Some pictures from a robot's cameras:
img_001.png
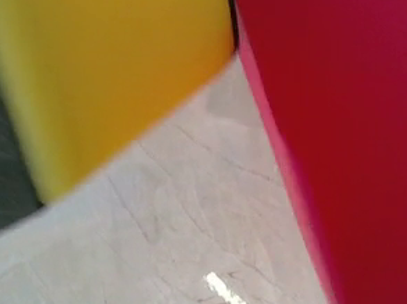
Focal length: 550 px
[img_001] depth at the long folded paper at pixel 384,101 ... 105 mm.
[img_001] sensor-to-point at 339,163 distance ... 115 mm.
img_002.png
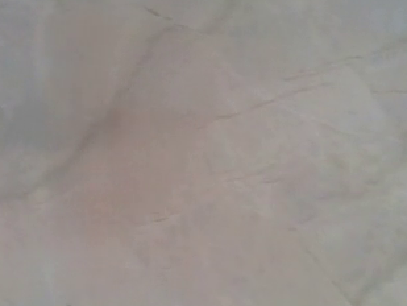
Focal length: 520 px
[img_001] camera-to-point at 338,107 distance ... 113 mm.
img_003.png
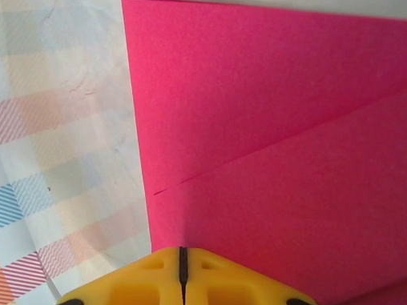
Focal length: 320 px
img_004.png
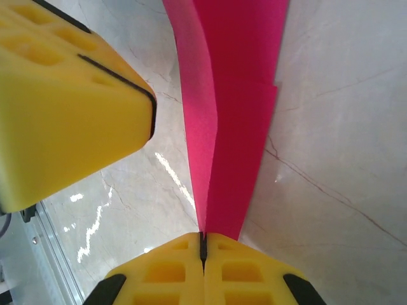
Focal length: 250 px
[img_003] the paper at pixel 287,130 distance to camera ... 55 mm.
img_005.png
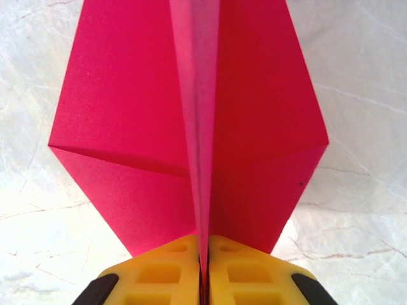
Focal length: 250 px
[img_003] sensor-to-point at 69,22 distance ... 109 mm.
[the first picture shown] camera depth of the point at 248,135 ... 138 mm.
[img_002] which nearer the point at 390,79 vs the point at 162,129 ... The point at 390,79.
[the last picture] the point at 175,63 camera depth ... 83 mm.
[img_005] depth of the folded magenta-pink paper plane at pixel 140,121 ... 85 mm.
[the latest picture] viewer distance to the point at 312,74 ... 94 mm.
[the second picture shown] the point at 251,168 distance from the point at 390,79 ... 73 mm.
